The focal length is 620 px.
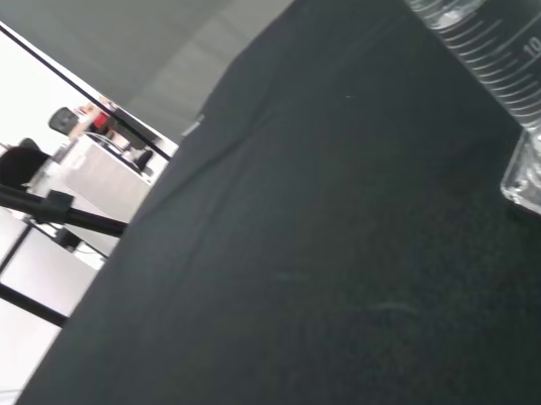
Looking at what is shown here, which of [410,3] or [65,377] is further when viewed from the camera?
[65,377]

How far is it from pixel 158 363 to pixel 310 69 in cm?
27.4

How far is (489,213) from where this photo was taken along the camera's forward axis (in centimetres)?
20.6

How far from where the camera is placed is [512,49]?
6.30 inches

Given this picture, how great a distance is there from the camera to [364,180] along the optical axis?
296 millimetres

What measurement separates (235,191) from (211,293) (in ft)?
0.375

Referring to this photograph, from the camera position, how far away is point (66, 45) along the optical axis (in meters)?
1.928

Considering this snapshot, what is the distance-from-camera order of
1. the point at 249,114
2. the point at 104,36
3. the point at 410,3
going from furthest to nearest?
the point at 104,36 → the point at 249,114 → the point at 410,3

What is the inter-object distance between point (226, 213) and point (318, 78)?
131 millimetres

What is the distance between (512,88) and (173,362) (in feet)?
0.782

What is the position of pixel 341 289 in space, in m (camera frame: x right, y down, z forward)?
(0.028, 0.035, 0.249)

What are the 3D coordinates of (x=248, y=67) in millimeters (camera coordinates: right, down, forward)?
(-27, -165, 748)

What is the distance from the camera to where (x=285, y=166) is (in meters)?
0.402

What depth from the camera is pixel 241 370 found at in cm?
27.2

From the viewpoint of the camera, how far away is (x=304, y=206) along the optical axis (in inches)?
13.12

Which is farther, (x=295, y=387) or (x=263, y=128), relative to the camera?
(x=263, y=128)

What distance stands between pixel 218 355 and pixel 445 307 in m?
0.138

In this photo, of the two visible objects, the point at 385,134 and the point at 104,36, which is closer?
the point at 385,134

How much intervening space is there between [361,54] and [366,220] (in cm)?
19.7

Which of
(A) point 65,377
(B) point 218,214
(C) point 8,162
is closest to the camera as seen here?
(B) point 218,214

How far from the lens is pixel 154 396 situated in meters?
0.329

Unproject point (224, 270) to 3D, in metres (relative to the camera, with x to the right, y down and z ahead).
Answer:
(-0.027, 0.040, 0.365)

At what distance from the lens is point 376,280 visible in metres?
0.234
